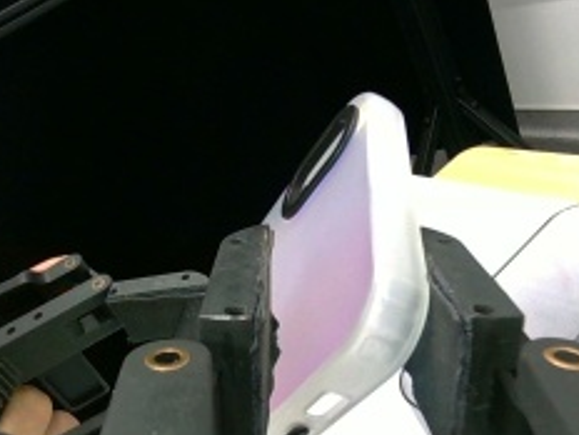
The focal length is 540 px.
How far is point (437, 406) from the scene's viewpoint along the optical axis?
0.081 m

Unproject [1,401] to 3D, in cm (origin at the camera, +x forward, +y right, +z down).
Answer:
(18.2, -9.8, 6.3)

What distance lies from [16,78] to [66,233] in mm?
324

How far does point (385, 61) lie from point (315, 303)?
1461 millimetres

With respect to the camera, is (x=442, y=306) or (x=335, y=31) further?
(x=335, y=31)

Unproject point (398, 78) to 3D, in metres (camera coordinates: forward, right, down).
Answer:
(1.492, 0.297, -0.376)

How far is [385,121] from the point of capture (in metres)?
0.103

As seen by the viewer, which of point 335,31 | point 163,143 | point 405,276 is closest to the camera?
point 405,276

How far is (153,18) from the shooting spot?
1150 millimetres

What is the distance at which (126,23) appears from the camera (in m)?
1.124

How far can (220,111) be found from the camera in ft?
4.183

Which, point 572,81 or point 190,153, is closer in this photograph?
point 190,153

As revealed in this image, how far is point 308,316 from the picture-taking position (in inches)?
3.37

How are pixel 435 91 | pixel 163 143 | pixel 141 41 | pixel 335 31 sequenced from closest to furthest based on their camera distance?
pixel 141 41 < pixel 163 143 < pixel 335 31 < pixel 435 91

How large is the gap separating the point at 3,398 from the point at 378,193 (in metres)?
0.163

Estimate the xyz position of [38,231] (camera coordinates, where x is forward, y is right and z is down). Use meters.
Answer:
(1.130, -0.522, 0.030)

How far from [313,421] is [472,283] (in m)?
0.032

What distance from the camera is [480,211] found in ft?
1.752

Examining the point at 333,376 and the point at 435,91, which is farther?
the point at 435,91

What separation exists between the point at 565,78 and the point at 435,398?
1.738 meters

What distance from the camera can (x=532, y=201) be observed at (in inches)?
19.99

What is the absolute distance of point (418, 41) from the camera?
1.416m

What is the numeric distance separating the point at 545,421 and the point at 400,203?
0.036 metres
